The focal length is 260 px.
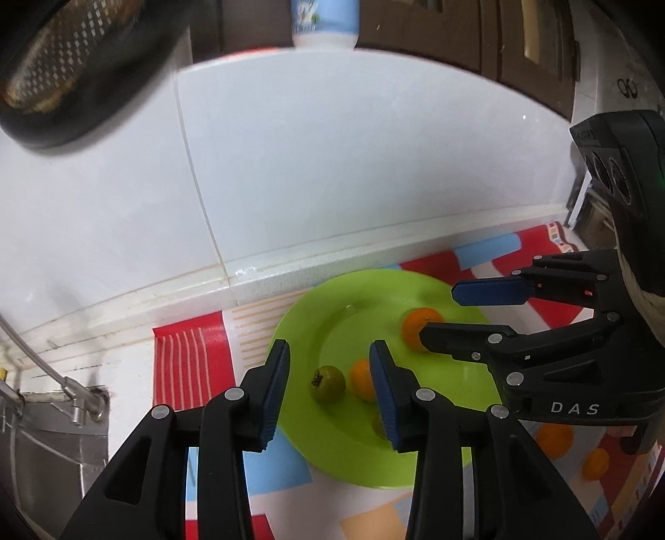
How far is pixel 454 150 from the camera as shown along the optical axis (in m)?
0.23

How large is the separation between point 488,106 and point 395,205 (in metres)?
0.18

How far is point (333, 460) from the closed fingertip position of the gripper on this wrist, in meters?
0.09

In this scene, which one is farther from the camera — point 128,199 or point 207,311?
point 207,311

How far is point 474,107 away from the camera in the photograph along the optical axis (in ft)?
0.66

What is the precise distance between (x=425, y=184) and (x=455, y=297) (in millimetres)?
153

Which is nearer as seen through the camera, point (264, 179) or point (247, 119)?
point (247, 119)

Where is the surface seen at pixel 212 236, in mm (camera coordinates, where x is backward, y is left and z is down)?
(-218, 109, -42)

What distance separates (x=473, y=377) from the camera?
0.19m

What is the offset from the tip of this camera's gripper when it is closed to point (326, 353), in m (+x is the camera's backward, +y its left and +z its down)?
(-0.097, 0.003, 0.031)

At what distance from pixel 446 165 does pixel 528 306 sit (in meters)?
0.21

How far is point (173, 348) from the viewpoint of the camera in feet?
0.73

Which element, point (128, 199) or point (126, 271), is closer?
point (128, 199)

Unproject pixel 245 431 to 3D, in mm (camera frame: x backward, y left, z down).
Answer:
(-69, 27, 48)

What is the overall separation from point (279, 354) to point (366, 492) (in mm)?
138

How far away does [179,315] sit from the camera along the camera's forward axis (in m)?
0.24

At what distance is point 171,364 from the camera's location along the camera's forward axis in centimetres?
21.0

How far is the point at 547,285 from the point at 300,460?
212 mm

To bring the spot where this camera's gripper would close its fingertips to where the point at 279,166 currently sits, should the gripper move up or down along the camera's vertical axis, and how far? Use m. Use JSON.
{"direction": "up", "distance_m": 0.132}

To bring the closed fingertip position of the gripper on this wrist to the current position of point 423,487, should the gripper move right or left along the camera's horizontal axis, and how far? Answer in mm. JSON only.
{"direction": "right", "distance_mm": 23}

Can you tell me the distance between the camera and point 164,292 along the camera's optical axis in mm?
231

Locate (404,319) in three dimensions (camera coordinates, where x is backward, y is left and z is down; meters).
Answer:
(-0.226, -0.069, 0.034)

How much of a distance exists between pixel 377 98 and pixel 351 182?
0.283ft

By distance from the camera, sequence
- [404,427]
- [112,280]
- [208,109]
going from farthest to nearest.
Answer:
[112,280], [208,109], [404,427]

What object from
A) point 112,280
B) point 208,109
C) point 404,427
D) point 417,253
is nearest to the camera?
point 404,427

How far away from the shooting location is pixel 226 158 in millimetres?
176

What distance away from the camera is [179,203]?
184 millimetres
